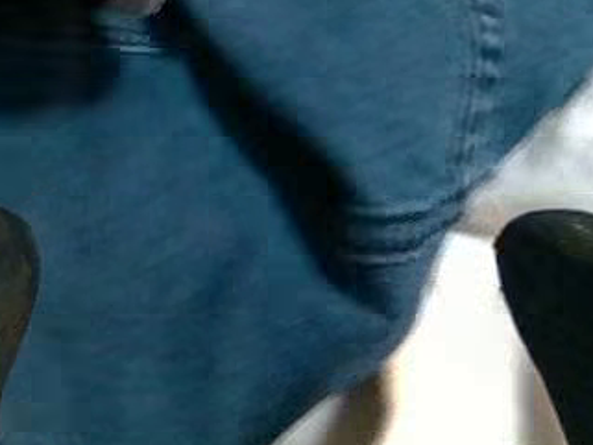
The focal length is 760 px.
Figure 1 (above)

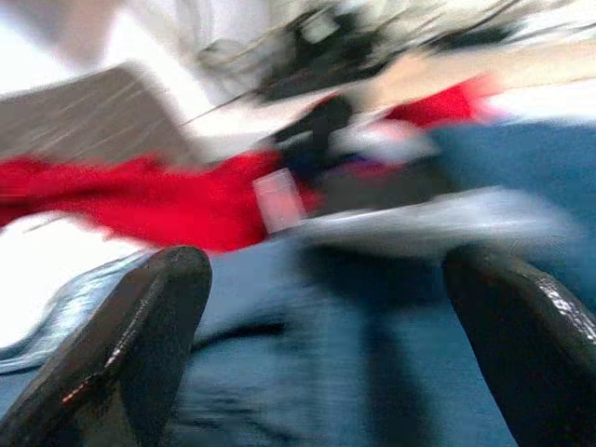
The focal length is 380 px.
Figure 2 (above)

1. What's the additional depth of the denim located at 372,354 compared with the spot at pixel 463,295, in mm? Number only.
25
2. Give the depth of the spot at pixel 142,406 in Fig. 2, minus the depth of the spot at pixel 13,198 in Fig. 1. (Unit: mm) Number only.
-92
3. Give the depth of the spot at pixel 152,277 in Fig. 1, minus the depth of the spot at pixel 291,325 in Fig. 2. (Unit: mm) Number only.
33
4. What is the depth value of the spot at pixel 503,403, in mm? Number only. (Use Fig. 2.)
79
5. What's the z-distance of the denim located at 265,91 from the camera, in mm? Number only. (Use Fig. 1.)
161
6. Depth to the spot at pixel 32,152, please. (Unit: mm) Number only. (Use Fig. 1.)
160
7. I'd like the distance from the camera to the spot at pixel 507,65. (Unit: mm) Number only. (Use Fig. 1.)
184
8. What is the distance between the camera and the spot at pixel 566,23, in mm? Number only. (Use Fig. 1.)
197
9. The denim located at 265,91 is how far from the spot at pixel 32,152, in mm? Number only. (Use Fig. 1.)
53
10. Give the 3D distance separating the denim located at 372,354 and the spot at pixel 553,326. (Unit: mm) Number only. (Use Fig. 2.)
64
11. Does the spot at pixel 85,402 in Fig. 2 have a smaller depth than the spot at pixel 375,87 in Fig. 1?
Yes
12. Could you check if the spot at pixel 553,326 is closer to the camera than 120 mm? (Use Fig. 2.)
Yes
